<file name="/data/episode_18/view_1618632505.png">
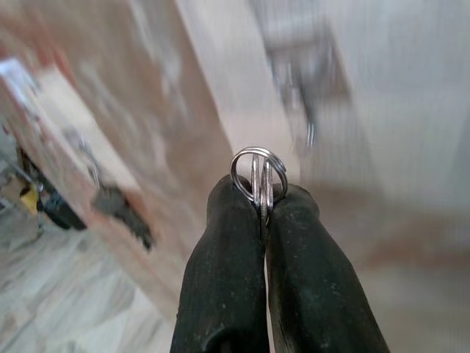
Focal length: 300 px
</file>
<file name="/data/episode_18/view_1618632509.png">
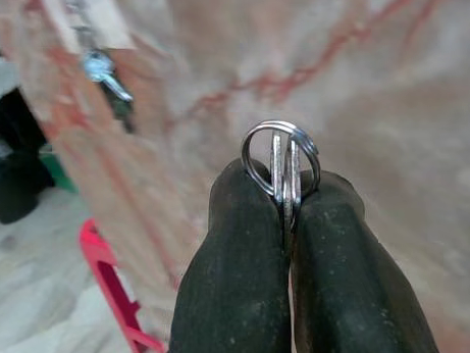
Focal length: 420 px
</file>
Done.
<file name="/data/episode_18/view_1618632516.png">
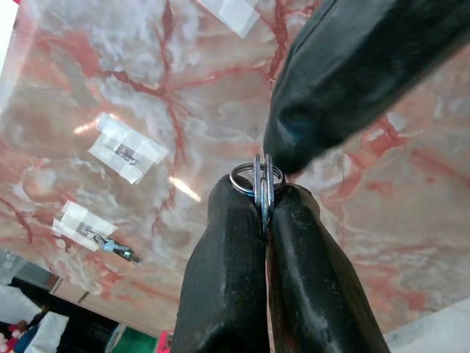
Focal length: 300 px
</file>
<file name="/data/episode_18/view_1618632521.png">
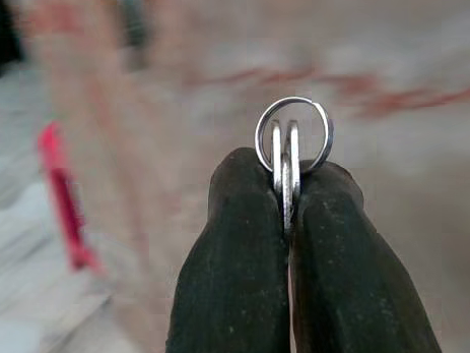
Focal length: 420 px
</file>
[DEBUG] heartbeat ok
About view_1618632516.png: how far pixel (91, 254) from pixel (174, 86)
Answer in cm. Roughly 42.9 centimeters in a straight line.
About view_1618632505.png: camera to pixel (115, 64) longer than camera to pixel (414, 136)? yes
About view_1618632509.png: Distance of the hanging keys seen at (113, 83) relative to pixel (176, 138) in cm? My estimate is 7.6 centimeters.
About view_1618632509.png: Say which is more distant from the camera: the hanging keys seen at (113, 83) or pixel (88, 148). Pixel (88, 148) is further.
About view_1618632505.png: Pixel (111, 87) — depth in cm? I'd say 16.8 centimeters.
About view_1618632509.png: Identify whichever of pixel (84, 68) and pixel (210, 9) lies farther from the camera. That's pixel (84, 68).
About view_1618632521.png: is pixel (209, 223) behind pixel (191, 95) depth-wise no
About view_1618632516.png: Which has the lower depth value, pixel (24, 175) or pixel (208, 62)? Going with pixel (208, 62).
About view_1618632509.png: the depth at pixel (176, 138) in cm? The camera is 35.9 centimeters from pixel (176, 138).
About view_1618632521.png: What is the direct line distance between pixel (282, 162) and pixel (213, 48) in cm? Somewhere around 17.8 centimeters.
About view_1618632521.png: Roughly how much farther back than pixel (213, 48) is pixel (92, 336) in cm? Around 68.8 centimeters, I think.
